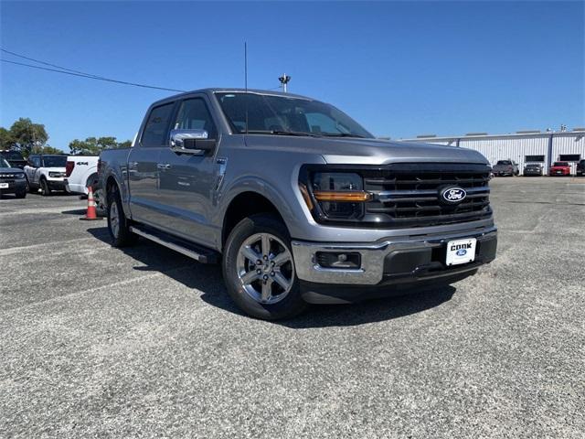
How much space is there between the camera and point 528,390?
2.50m

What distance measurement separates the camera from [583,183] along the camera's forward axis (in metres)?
29.0

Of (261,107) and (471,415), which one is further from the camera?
(261,107)

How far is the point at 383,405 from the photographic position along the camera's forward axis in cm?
234

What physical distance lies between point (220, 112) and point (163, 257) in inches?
99.7

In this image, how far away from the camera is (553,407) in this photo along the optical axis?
2.32 metres

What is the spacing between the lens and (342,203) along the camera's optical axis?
304 centimetres

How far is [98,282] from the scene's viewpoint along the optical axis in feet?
15.4

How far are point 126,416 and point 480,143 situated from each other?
53.5 meters

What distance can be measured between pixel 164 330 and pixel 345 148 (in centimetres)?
185

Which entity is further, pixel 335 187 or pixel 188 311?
pixel 188 311

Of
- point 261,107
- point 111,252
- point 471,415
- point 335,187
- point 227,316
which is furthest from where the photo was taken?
point 111,252

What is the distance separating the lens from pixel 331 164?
3021 mm

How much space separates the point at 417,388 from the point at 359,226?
1039 mm

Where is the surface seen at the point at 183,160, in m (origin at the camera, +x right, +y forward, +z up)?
(-1.07, 4.50, 0.58)

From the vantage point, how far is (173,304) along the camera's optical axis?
3.96 meters

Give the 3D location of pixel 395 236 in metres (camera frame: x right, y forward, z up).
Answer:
(0.68, 3.03, -0.11)

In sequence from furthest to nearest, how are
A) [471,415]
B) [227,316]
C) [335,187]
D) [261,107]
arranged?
[261,107] > [227,316] > [335,187] > [471,415]

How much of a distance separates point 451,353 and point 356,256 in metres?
0.86

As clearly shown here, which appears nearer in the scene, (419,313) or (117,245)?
(419,313)

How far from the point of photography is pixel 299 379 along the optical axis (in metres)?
2.62

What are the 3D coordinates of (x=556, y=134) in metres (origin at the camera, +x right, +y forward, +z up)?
(26.77, 46.56, 8.58)

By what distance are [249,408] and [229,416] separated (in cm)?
12
